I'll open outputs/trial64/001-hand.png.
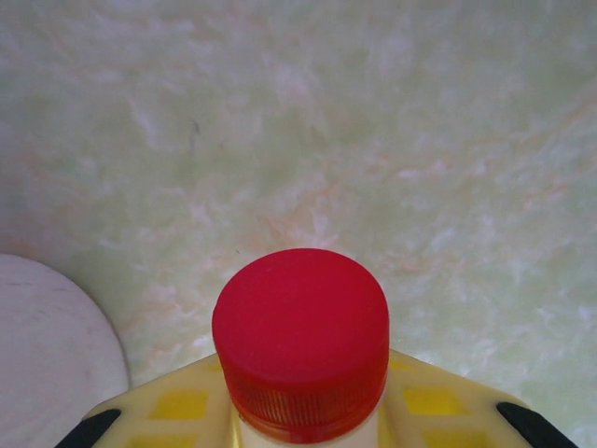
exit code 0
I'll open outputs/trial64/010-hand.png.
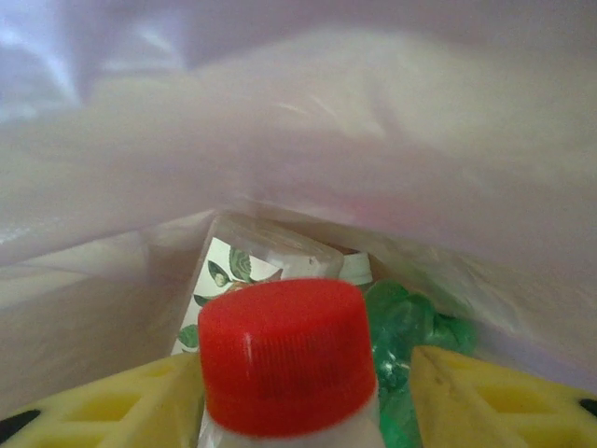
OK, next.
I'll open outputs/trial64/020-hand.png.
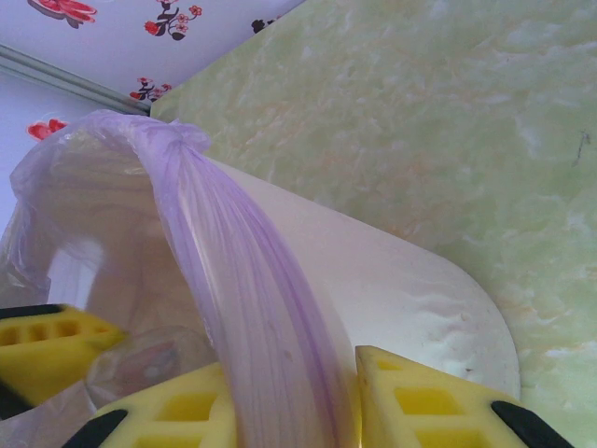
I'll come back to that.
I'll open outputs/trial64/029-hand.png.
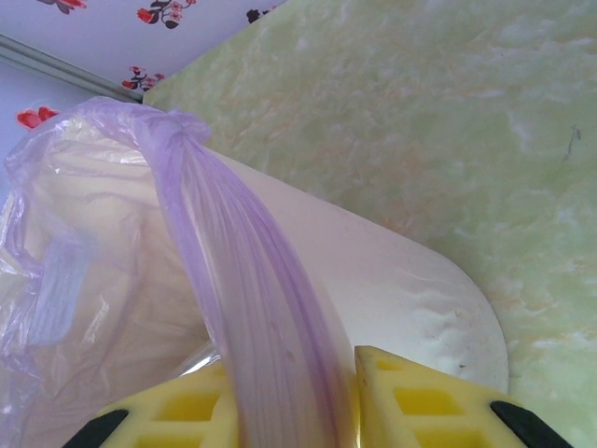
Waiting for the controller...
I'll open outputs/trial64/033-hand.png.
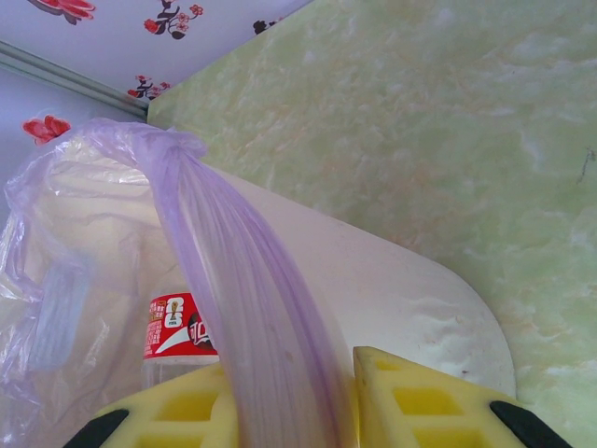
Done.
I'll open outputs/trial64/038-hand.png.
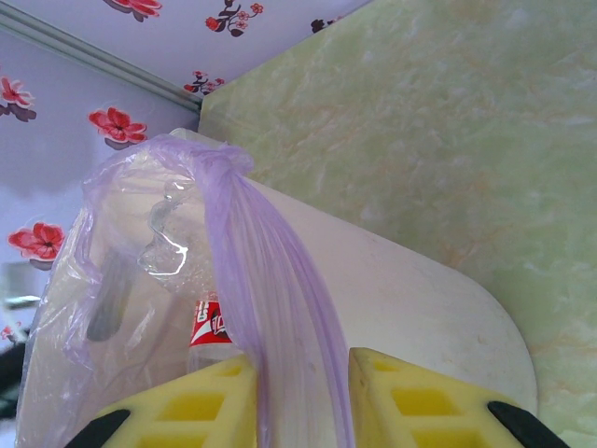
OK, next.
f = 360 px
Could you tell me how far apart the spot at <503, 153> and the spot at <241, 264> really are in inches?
13.0
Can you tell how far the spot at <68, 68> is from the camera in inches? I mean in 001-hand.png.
11.1
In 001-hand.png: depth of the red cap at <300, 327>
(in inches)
2.3
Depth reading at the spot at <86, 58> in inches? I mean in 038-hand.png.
28.1
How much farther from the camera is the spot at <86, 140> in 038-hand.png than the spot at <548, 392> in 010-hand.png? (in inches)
26.0
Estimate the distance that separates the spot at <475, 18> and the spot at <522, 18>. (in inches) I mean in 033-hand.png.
1.7
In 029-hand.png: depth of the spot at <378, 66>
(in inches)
16.3
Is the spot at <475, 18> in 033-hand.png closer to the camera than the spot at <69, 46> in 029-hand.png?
yes
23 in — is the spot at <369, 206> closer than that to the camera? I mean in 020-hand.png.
yes
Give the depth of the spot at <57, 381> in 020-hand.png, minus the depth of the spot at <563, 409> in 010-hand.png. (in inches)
4.7
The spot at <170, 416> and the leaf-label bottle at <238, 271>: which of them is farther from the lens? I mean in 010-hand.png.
leaf-label bottle at <238, 271>
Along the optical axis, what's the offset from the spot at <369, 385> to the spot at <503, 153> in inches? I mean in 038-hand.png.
10.6
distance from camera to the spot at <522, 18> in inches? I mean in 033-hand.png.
12.9
